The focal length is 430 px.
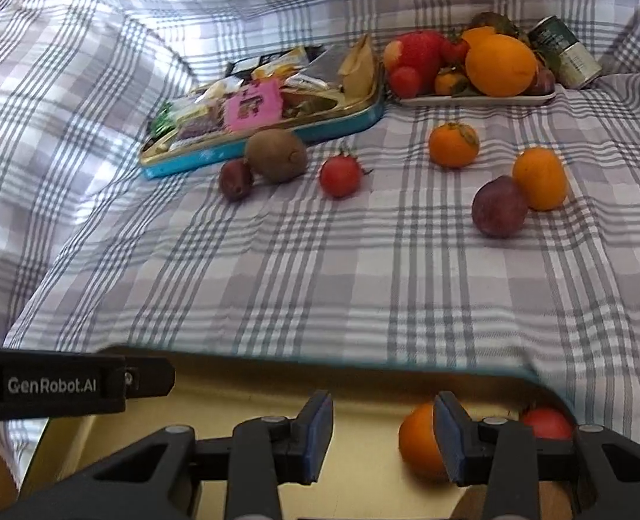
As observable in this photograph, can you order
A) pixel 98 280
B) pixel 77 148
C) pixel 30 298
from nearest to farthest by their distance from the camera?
pixel 98 280 < pixel 30 298 < pixel 77 148

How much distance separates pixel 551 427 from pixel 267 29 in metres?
0.612

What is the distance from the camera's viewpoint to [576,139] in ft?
1.129

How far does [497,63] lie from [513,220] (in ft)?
0.690

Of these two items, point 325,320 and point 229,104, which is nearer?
point 325,320

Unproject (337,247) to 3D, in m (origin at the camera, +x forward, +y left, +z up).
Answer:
(0.318, -0.012, 0.009)

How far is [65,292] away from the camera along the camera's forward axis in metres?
0.386

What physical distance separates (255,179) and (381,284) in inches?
8.01

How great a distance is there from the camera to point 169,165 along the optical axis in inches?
19.27

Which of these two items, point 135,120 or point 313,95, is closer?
point 313,95

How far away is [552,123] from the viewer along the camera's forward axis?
0.371 meters

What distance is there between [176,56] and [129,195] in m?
0.266

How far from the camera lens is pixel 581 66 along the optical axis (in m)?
0.421

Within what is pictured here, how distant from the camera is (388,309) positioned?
26.3cm

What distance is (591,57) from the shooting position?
41.8 cm

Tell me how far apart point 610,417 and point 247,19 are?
641mm

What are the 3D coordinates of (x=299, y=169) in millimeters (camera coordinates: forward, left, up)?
(399, 20, 83)

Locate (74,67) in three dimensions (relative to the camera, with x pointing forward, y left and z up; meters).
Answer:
(0.494, 0.345, 0.265)

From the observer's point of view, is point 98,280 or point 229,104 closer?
point 98,280

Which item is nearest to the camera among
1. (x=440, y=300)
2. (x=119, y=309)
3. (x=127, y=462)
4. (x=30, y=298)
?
(x=127, y=462)

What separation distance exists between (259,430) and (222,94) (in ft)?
1.715

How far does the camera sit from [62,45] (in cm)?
48.8

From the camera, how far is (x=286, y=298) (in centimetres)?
29.3
